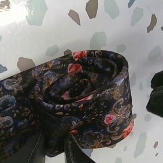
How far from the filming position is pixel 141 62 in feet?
0.73

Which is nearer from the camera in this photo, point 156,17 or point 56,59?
point 56,59

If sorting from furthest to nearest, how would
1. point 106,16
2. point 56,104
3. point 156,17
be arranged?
point 156,17, point 106,16, point 56,104

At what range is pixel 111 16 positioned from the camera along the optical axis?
0.20 m

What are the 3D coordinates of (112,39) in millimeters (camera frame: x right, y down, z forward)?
(26, -36, 200)

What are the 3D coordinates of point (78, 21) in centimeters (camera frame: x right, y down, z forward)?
(-0.3, -4.6, 17.8)

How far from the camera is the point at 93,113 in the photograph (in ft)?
0.42

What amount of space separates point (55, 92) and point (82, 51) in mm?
37

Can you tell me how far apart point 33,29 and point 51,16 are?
17mm

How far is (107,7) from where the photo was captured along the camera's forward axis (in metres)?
0.19

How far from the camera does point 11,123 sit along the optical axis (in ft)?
0.46

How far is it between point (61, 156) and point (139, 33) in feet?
0.44

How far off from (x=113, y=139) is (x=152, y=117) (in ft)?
0.38

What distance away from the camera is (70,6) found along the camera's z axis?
172 millimetres

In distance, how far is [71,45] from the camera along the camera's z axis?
17.5 cm

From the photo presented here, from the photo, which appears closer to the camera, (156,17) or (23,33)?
(23,33)

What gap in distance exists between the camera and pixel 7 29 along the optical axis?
14.6cm
